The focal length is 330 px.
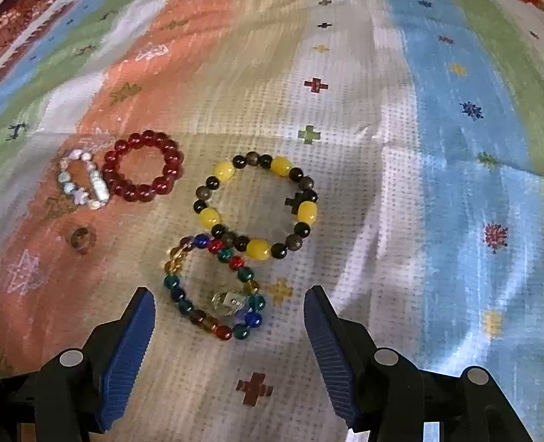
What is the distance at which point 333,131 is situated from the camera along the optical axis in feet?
0.76

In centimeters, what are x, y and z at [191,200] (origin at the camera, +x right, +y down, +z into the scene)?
(-5.5, -1.4, 22.0)

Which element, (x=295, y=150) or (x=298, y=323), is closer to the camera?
(x=298, y=323)

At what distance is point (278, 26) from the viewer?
317 millimetres

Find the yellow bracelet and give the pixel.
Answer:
(257, 204)

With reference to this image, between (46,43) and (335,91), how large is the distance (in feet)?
1.67

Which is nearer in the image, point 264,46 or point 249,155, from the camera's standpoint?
point 249,155

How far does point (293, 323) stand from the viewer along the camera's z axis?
0.17 meters

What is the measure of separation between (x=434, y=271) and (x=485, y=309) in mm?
44

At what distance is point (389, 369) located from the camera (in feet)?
0.23

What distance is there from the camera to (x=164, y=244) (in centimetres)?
20.6

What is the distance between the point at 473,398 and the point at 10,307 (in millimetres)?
280

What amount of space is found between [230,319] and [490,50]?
0.40m

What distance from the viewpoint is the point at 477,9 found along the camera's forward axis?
33.3 cm

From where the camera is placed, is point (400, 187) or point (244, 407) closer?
point (244, 407)

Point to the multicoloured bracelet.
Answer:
[217, 294]

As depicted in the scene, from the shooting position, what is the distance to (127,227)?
0.21m

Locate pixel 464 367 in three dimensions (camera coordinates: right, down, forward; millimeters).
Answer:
(113, 83, 150)

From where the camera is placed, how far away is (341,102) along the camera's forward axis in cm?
24.4
